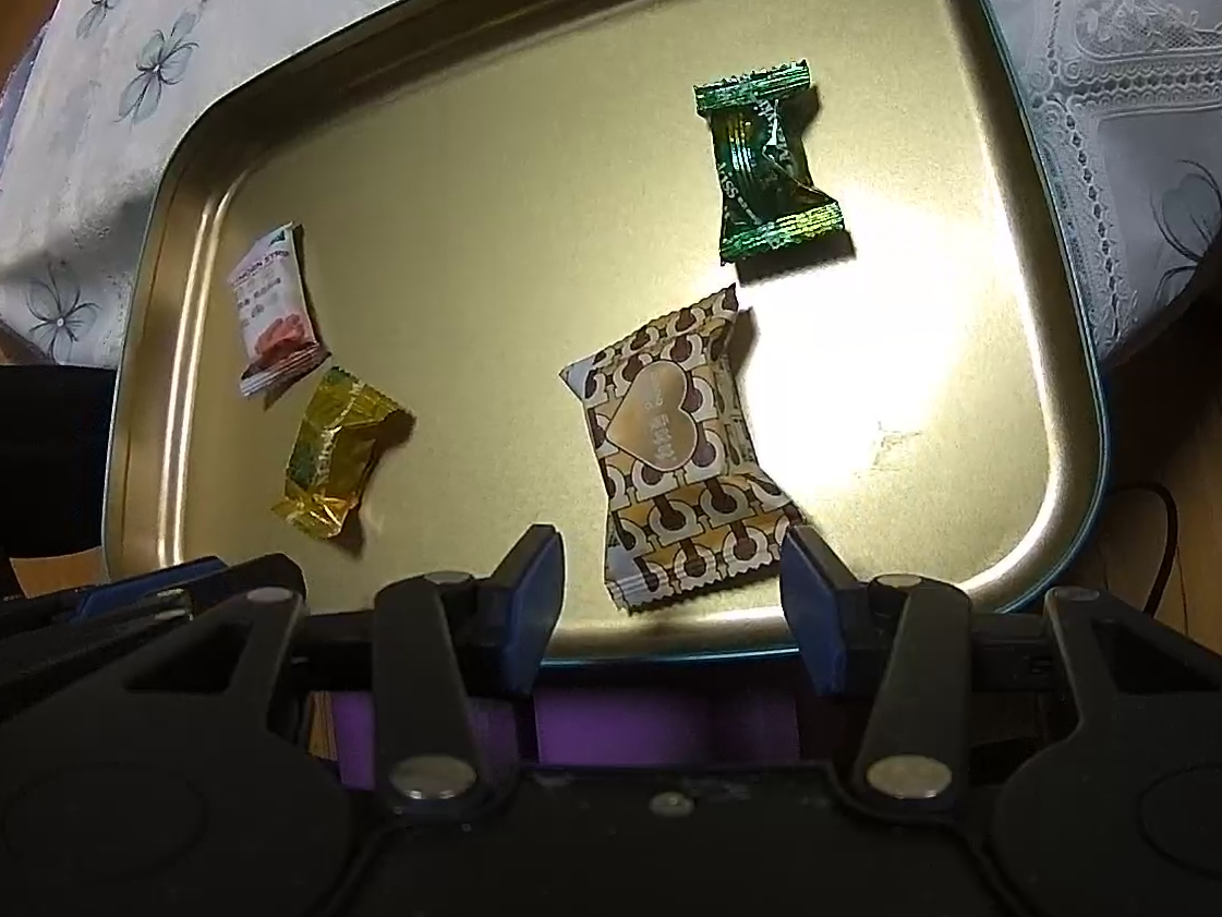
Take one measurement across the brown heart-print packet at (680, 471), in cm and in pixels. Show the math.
Real size ≈ 6.8 cm
Opposite edges: (639, 328), (713, 584)
Size in pixels = √((713 − 639)² + (584 − 328)²) = 266 px
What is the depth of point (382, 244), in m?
0.267
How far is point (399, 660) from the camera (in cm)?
7.3
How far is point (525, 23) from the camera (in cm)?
26.4
